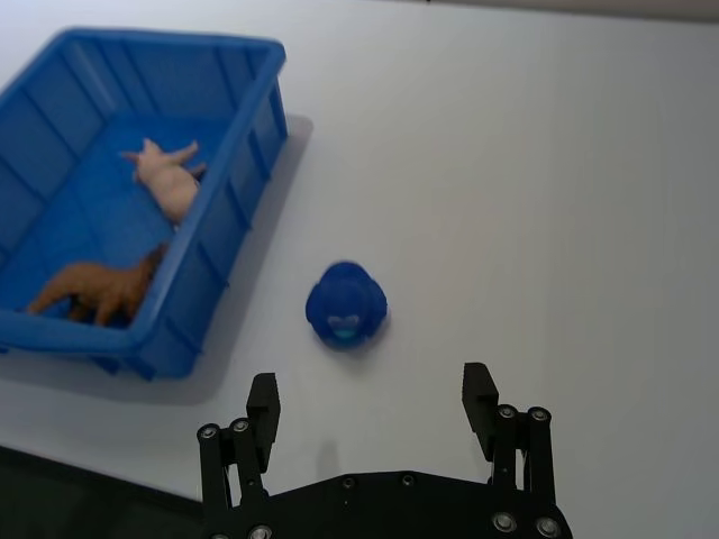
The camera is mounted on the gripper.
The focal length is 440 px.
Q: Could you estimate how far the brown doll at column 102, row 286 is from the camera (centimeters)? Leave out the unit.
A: 25.1
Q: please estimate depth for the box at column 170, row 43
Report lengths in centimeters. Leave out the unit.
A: 32.0
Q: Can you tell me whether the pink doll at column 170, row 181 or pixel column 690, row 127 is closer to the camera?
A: pink doll at column 170, row 181
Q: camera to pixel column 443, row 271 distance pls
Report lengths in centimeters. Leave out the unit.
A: 28.7
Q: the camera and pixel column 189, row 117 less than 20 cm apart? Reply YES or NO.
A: NO
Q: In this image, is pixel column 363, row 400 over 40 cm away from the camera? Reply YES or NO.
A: NO
